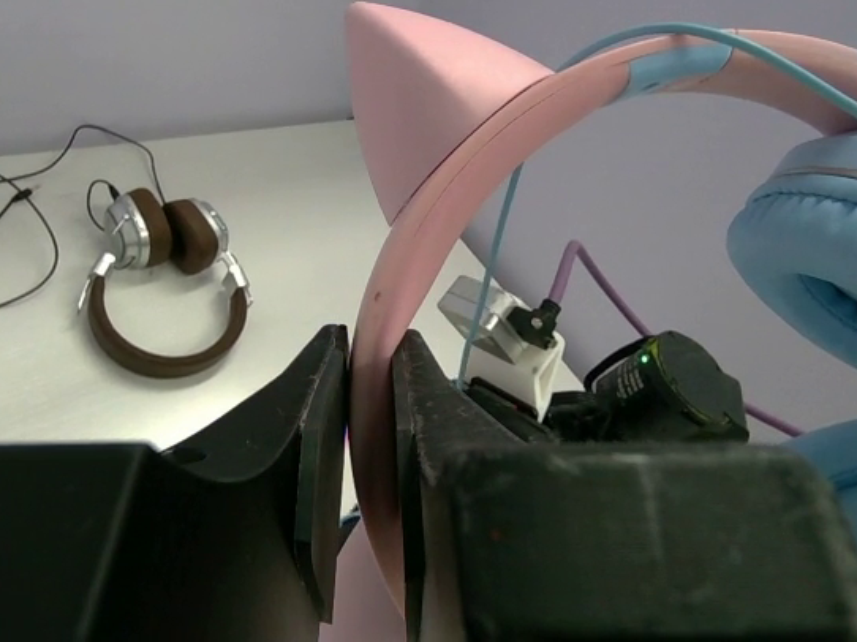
### To have a horizontal scan of the image reach the pink headband before the headphones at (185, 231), should it begin at the left or right edge?
right

### To get the headphones centred in the shot as soon as possible, should the camera turn left or right?
left

### If the camera's far clipping plane were pulled steadily inward, which of the headphones or the pink headband would get clipped first?
the headphones

### Under the convention that brightness falls off with distance from the lens in a depth image, which object shows up more brightly, the headphones or the pink headband?
the pink headband

